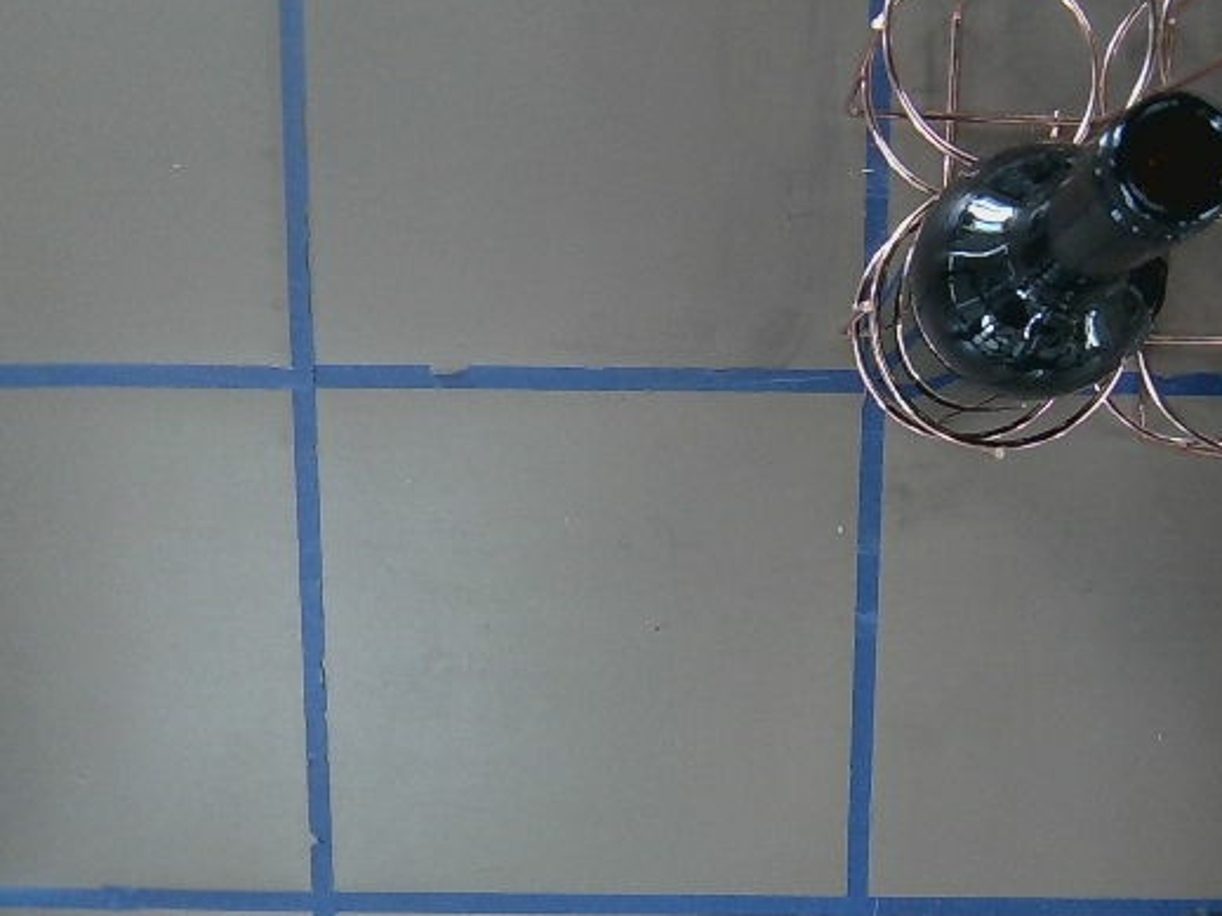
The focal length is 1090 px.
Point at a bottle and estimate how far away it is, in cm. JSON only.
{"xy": [1039, 262], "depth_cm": 27.4}
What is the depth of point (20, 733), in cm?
48.6
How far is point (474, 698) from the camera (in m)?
0.484
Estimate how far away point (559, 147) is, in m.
0.452
